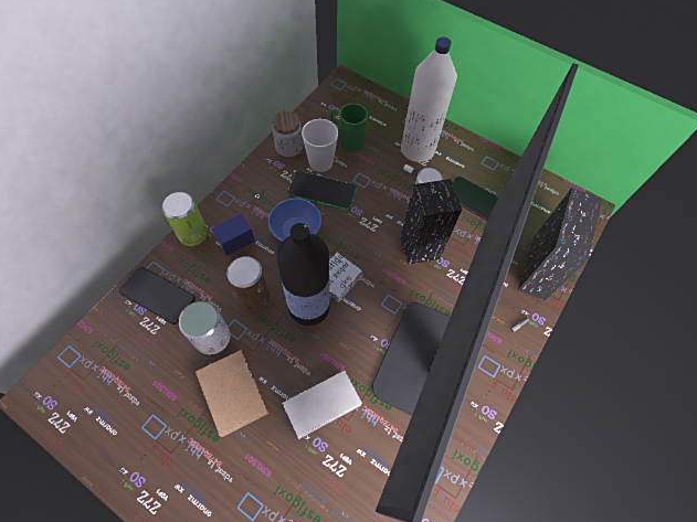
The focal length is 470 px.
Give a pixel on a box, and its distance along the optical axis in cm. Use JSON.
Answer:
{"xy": [321, 404], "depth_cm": 87.5}

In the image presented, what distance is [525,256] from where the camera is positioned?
106.1cm

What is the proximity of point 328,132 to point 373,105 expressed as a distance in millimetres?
217

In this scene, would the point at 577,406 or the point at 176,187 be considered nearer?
the point at 176,187

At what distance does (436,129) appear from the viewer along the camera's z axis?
42.55 inches

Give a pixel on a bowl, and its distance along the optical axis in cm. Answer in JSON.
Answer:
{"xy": [292, 215], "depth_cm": 108.4}

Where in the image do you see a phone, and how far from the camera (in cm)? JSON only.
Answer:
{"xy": [157, 295], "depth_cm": 98.4}

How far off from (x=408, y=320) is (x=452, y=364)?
1.478 ft

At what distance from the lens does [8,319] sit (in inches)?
36.55

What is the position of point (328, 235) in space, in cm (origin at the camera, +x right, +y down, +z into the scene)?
(-4.5, -5.8, 107.1)

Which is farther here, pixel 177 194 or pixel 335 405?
pixel 177 194

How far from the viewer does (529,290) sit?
100.4cm

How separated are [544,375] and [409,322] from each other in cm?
92.9

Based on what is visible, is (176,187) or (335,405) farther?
(176,187)

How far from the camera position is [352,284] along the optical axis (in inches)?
39.44

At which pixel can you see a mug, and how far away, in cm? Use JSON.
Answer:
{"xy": [348, 131], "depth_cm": 111.9}

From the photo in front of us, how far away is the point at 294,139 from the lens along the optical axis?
3.656 ft

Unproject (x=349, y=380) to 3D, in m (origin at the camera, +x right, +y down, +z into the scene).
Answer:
(0.002, 0.228, 0.897)

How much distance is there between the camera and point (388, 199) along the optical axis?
44.13 inches

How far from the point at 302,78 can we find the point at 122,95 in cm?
62.3

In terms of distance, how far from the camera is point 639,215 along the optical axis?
1975mm
